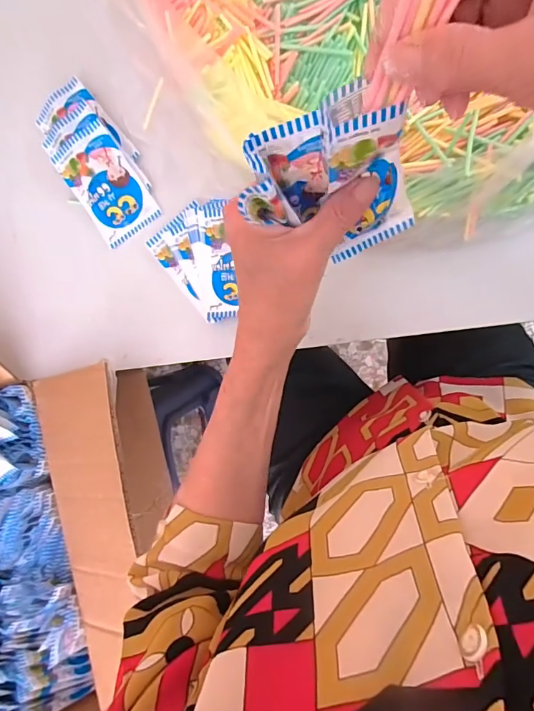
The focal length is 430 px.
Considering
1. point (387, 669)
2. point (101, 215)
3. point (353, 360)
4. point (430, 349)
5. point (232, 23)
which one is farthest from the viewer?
point (353, 360)

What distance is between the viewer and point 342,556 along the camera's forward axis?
23.3 cm

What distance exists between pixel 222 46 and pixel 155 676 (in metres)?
0.455

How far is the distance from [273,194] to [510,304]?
291mm

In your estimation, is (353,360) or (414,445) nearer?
(414,445)

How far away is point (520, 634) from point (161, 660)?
18.5 cm

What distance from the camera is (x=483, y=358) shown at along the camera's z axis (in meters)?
0.539

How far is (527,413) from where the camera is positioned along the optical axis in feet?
1.307

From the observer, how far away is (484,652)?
0.539ft

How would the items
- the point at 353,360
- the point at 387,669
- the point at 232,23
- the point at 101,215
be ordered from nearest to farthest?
1. the point at 387,669
2. the point at 232,23
3. the point at 101,215
4. the point at 353,360

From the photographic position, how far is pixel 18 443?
464mm

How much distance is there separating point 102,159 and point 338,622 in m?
0.434

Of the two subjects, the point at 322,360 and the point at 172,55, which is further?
the point at 322,360

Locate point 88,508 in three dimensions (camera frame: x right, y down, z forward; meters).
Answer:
(-0.199, 0.170, 0.480)

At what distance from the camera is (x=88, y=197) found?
1.429ft

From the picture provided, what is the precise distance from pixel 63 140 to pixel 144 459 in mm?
417

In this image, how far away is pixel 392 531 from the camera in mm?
235

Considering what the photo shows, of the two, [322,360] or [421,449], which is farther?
[322,360]

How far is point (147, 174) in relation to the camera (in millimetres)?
433

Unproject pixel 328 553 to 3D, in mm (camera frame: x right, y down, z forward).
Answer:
(34, 109, 235)

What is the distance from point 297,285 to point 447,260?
19.9 centimetres

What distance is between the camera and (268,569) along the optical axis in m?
0.237

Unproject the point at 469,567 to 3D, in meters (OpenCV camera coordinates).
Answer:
(0.093, 0.097, 0.197)
